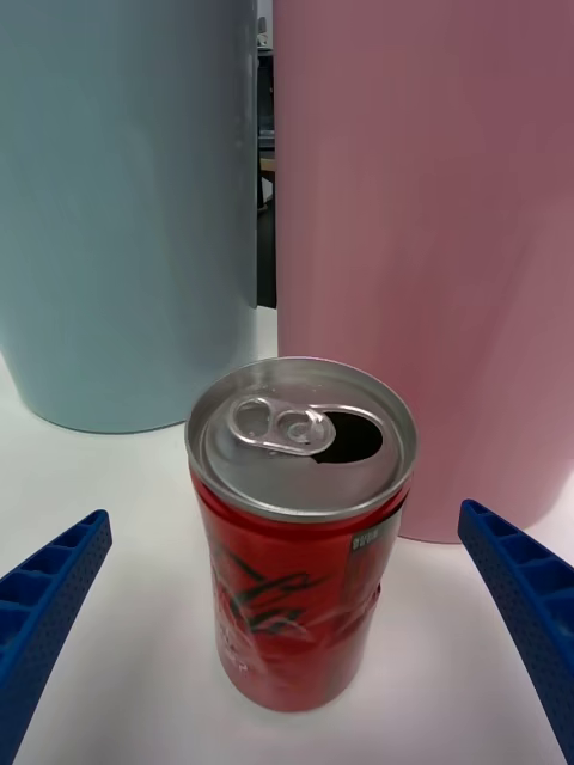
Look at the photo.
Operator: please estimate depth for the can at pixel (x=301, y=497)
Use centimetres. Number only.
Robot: 9.2
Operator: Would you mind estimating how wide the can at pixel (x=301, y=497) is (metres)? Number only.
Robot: 0.044
